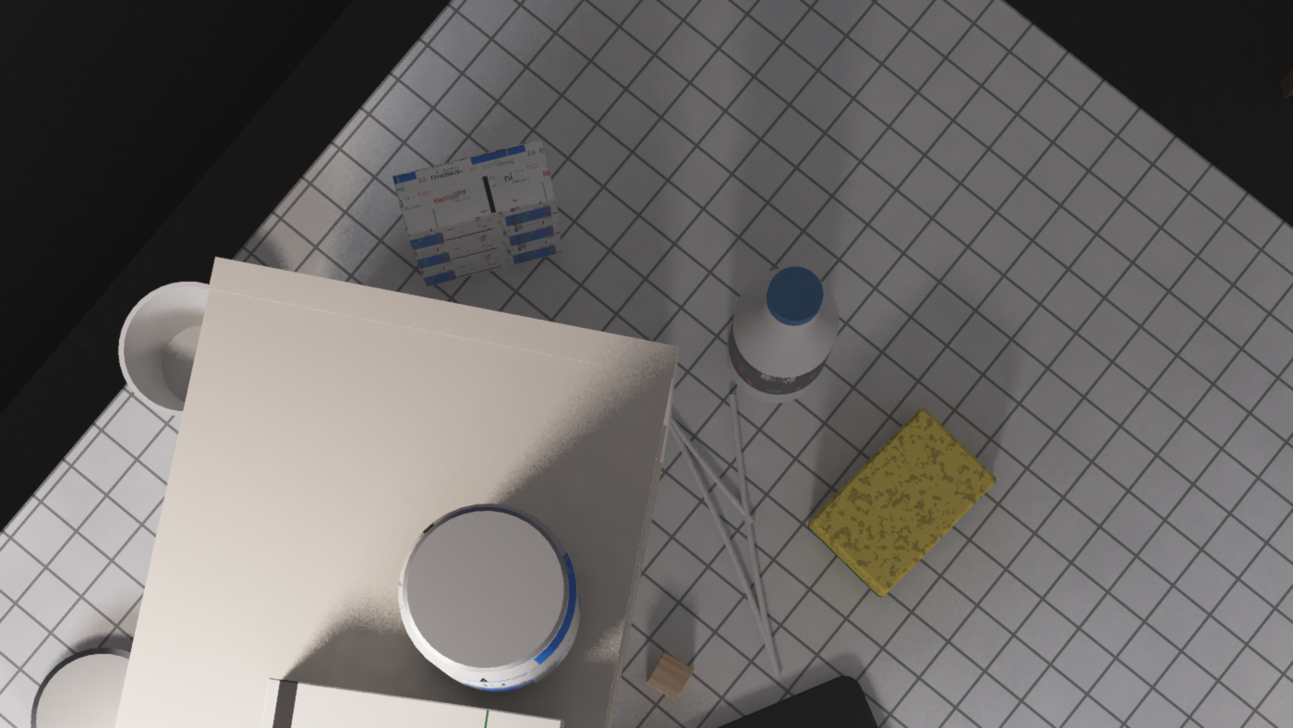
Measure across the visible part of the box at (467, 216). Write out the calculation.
Real size ≈ 8.5 cm
Endpoints: (406, 232), (554, 195)
Size in the image = √((554 - 406)² + (232 - 195)²) = 153 px
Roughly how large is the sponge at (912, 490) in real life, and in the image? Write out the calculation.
Real size ≈ 10.0 cm
Endpoints: (843, 561), (960, 442)
Size in the image = √((960 - 843)² + (561 - 442)²) = 167 px
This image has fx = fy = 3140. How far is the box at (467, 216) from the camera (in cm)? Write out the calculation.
Distance = focal length × real size / size in the image = 3140 × 8.5 / 153 = 174.4 cm
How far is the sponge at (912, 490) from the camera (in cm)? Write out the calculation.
Distance = focal length × real size / size in the image = 3140 × 10.0 / 167 = 188.0 cm
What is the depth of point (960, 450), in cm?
187.9
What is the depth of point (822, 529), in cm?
187.2
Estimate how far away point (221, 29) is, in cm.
247.1
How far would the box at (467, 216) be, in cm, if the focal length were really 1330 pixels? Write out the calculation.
Distance = focal length × real size / size in the image = 1330 × 8.5 / 153 = 73.9 cm
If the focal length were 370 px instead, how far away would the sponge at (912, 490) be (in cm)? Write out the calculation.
Distance = focal length × real size / size in the image = 370 × 10.0 / 167 = 22.2 cm
